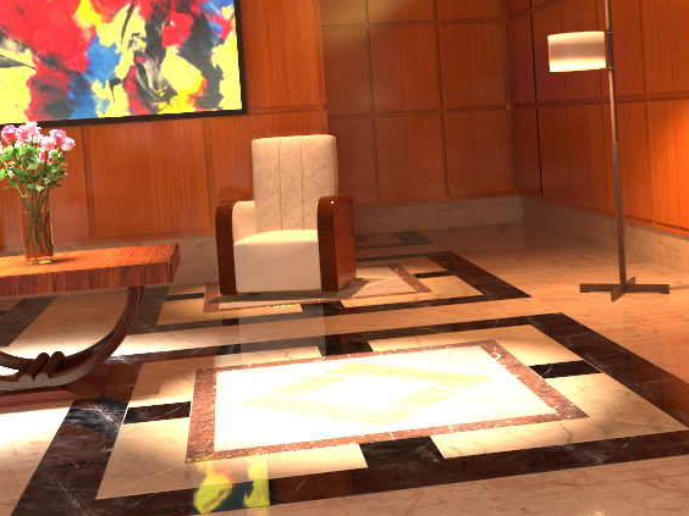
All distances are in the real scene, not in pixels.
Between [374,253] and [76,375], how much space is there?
13.7 feet

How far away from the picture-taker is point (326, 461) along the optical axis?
344 cm

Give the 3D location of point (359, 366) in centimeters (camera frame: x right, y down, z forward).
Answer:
(7, 46, 468)

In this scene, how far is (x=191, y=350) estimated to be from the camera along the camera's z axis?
528 cm

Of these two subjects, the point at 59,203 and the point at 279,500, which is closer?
the point at 279,500

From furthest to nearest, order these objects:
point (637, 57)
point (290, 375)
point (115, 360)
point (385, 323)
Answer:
point (637, 57)
point (385, 323)
point (115, 360)
point (290, 375)

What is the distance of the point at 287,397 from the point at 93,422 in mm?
722

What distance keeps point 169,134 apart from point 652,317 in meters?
3.59

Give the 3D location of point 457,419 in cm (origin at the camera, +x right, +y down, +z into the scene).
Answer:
(39, 55, 378)

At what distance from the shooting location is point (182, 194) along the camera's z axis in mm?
7380

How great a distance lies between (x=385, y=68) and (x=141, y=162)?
3045 mm

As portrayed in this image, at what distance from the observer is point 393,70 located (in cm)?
962

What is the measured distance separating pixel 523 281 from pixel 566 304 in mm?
864

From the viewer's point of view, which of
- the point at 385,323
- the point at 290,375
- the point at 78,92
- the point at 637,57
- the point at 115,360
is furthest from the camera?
the point at 78,92

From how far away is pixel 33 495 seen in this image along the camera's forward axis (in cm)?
335

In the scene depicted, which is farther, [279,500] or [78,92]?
[78,92]

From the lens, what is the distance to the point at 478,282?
666cm

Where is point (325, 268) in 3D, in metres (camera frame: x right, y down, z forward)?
(-0.11, 0.06, 6.47)

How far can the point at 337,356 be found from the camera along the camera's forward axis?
193 inches

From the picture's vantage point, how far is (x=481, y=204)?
990cm

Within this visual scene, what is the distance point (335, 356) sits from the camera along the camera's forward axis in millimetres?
4902

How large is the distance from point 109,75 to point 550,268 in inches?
125
